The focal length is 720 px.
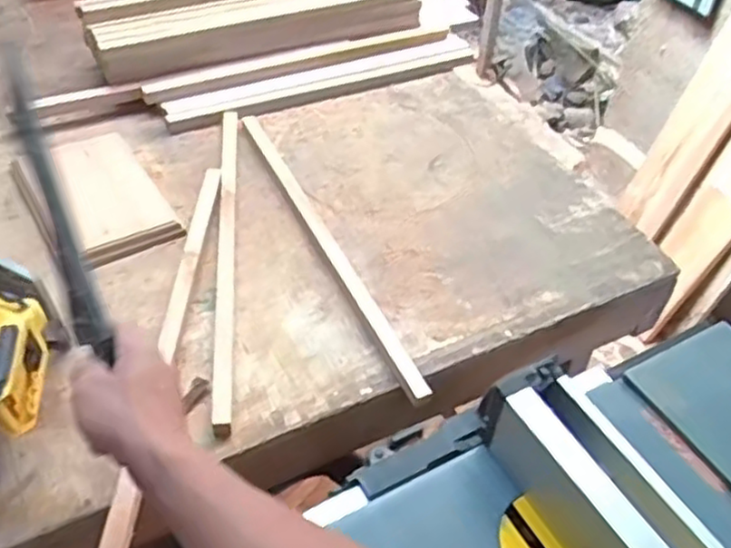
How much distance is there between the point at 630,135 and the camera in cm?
225.9

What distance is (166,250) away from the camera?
2.659 feet

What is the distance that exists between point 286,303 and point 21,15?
2.694ft

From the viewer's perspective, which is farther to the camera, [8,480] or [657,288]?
[657,288]

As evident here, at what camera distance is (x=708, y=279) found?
1874mm

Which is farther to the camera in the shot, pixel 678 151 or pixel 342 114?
pixel 678 151

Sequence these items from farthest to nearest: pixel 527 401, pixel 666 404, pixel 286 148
pixel 286 148, pixel 666 404, pixel 527 401

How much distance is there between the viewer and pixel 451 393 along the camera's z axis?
0.74 meters

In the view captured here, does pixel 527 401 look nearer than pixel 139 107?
Yes

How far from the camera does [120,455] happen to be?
464 mm

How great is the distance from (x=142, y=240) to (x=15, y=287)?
18.8 centimetres

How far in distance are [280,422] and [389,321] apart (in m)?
0.16

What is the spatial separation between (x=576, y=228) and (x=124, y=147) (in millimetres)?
598

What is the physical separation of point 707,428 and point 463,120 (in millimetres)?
578

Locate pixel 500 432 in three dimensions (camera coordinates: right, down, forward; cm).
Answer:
(11.4, 13.5, 61.3)

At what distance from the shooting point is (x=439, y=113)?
1075mm

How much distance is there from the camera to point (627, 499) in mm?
522

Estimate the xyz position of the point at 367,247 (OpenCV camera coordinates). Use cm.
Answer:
(0.3, -3.2, 85.7)

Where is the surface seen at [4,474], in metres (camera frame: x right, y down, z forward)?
(-0.311, 0.173, 0.622)

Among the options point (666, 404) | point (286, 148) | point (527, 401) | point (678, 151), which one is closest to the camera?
point (527, 401)

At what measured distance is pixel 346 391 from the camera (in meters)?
0.70

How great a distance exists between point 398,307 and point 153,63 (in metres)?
0.52

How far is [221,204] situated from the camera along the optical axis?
870mm
